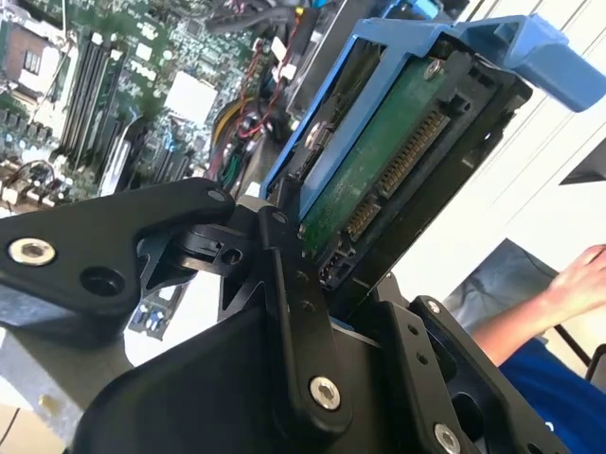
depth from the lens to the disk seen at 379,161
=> 106 millimeters
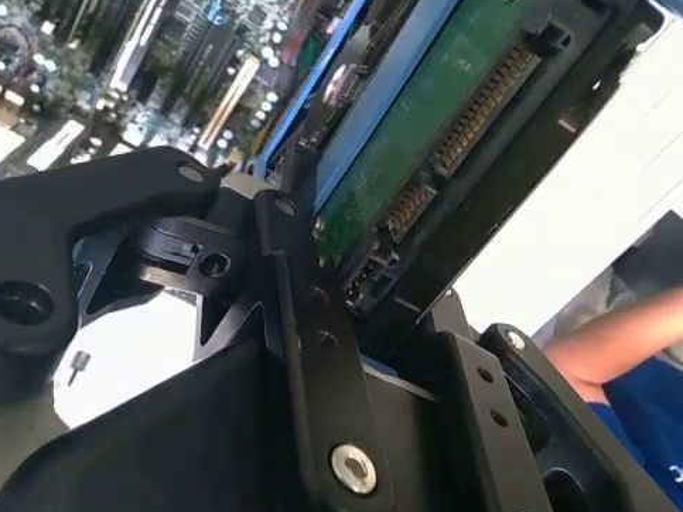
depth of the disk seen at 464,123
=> 100 millimeters
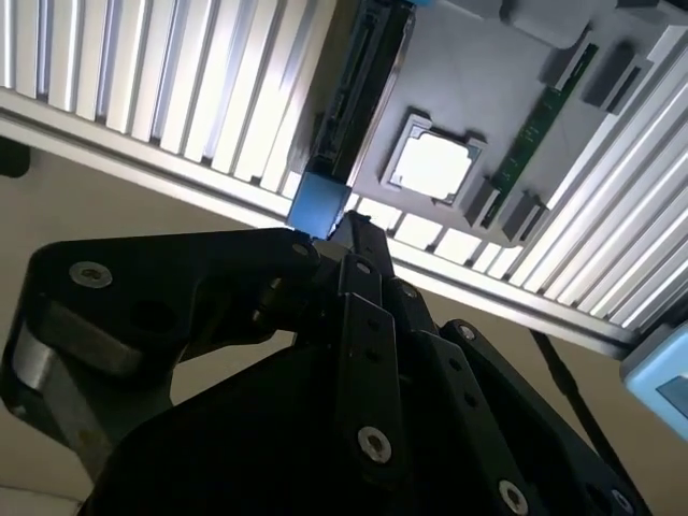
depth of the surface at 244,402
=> 71 millimeters
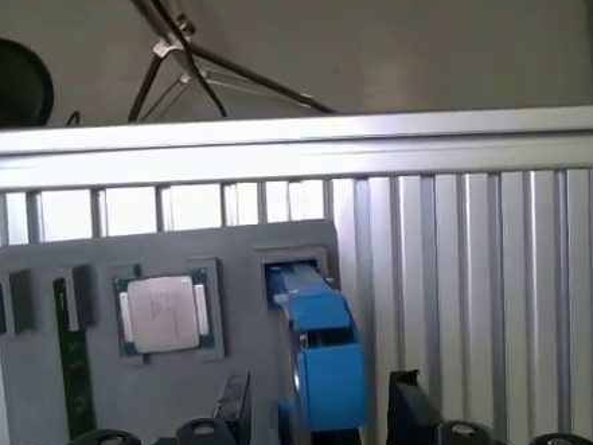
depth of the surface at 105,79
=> 1128 millimeters
